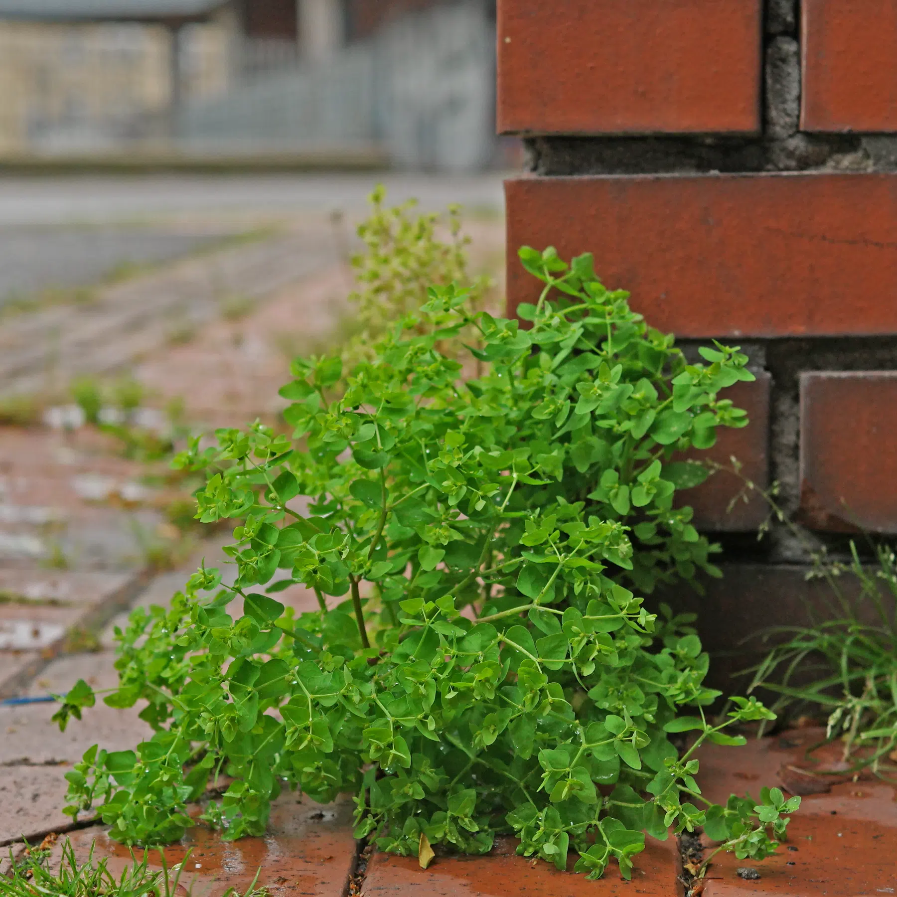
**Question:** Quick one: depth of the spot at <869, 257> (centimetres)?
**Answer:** 72.1 cm

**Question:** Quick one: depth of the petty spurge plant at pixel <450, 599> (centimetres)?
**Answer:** 62.1 cm

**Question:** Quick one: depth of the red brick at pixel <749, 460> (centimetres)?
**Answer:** 73.3 cm

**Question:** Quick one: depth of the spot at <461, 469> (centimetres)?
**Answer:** 63.6 cm

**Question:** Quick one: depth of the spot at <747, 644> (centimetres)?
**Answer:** 75.1 cm

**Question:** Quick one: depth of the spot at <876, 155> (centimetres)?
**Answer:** 72.3 cm

